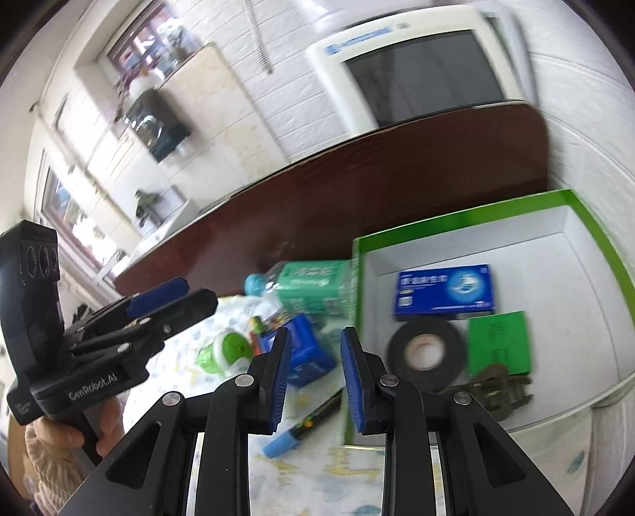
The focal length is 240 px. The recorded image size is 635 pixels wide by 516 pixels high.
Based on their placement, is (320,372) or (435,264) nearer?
(320,372)

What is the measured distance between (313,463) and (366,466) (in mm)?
52

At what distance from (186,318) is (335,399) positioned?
0.495ft

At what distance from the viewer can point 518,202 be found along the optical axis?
0.564 ft

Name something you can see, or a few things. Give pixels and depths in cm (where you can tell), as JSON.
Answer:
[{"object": "blue medicine carton", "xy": [444, 292], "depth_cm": 21.2}, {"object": "green flat packet", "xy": [499, 343], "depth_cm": 15.2}, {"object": "green-labelled water bottle", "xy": [305, 284]}, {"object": "green-rimmed white cardboard tray", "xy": [595, 238]}, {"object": "black tape roll", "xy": [424, 349], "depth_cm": 18.8}]

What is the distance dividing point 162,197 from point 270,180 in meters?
0.864

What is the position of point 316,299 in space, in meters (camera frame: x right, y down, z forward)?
(0.000, 0.029, 0.248)

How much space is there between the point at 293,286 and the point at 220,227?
11.5 cm

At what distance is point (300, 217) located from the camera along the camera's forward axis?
24.9 centimetres

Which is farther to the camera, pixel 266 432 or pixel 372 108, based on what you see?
pixel 372 108

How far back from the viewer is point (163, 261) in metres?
0.342

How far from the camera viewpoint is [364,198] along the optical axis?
8.76 inches

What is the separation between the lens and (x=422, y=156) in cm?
18.2

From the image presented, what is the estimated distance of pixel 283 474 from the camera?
0.586 feet

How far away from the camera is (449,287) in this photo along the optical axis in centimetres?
21.2

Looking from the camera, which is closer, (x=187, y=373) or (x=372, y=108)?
(x=372, y=108)

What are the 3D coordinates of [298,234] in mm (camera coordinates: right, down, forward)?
(-20, -41, 265)

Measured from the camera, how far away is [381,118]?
0.645ft
